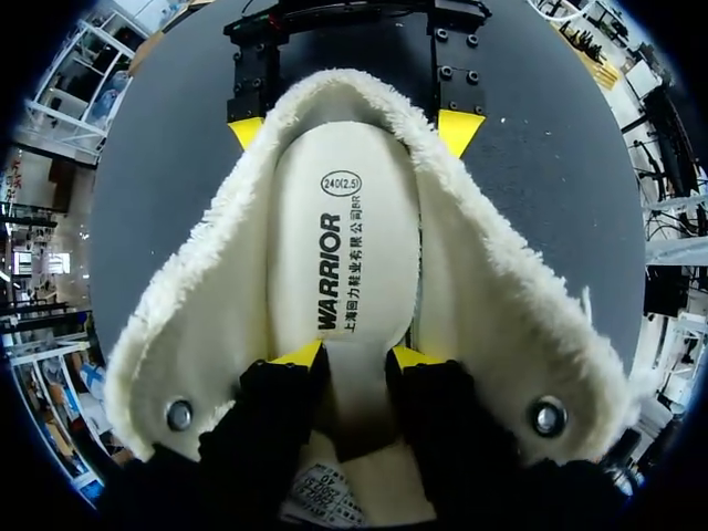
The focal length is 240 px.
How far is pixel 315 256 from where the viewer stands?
0.096 m

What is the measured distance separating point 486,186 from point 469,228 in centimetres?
7.0

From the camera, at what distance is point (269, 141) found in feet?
0.243

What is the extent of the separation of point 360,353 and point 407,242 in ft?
0.172

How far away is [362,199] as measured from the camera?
0.313ft

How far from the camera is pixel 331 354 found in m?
0.099

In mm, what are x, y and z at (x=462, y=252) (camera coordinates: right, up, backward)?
(33, 2, -67)

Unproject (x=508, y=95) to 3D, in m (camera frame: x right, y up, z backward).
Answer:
(0.104, 0.112, -0.104)

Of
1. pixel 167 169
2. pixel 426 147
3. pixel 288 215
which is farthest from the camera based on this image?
pixel 167 169

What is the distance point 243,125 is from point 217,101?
9.4 centimetres

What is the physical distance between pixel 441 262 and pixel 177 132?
8.74 inches

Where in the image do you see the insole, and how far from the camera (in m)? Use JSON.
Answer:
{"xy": [344, 221], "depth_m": 0.096}

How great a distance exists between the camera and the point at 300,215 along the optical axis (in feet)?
0.316

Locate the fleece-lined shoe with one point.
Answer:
[487,300]

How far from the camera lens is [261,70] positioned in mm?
77

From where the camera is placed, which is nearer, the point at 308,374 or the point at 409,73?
the point at 308,374

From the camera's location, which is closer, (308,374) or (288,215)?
(308,374)

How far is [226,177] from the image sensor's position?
126mm

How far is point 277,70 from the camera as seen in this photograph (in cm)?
8.6
